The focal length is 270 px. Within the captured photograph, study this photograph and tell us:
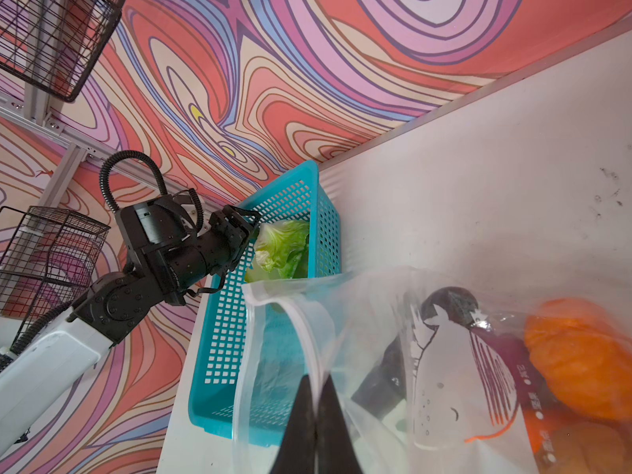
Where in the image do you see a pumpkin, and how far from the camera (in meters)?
(584, 361), 0.192 meters

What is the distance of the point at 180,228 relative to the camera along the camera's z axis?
360 millimetres

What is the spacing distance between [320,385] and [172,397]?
81.8 centimetres

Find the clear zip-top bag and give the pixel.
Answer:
[363,311]

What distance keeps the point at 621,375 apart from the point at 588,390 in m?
0.02

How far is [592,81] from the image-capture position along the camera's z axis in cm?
29.1

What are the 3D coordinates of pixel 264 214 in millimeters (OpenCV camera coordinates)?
(-105, -42, 544)

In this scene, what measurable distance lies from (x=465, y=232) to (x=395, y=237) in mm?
94

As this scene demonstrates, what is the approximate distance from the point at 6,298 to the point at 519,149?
0.89 metres

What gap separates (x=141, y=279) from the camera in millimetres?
322

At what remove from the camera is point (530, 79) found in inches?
13.30

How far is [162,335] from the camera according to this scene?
0.72 metres

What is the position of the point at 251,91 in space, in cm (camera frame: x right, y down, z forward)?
(-11.7, -24.6, 47.8)

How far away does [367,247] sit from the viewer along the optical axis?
1.375 feet

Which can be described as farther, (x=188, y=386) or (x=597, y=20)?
(x=188, y=386)

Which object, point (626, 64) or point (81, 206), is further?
point (81, 206)

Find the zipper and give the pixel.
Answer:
(301,328)

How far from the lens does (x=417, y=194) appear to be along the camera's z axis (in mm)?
391

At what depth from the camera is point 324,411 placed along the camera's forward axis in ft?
0.24

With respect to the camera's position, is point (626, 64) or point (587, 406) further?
point (626, 64)
